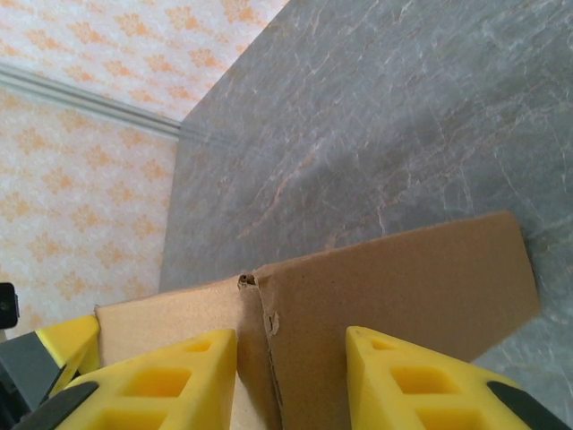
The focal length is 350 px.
- Give a pixel on the box, and its distance along the optical axis in centimetres. If it isn't there, say 'NOT_FOUND'.
- (286, 358), 8.7 centimeters
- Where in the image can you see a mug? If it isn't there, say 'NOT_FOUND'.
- NOT_FOUND
- So how far away from us is the surface at (414, 195) in this picture? Answer in centimetres.
- 24.9 centimeters or so.
